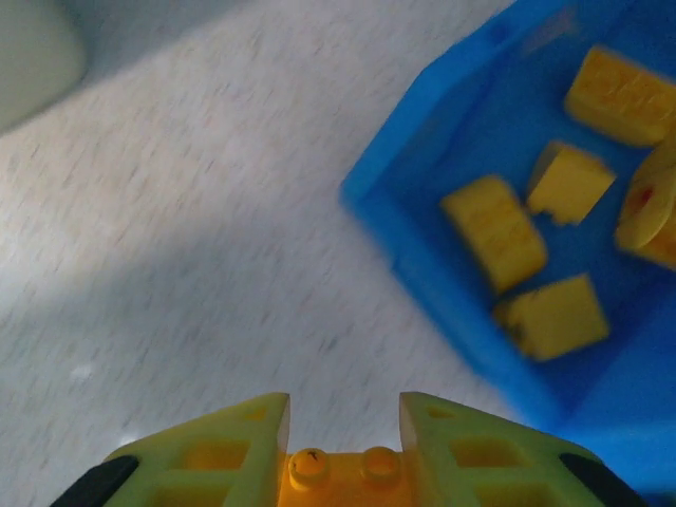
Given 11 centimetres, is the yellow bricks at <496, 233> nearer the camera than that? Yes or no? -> No.
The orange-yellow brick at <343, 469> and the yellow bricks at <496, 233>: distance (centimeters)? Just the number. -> 17.0
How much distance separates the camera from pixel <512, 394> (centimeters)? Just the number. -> 17.5
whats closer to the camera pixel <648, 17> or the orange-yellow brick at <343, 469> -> orange-yellow brick at <343, 469>
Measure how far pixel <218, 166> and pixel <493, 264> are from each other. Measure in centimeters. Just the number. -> 16.8
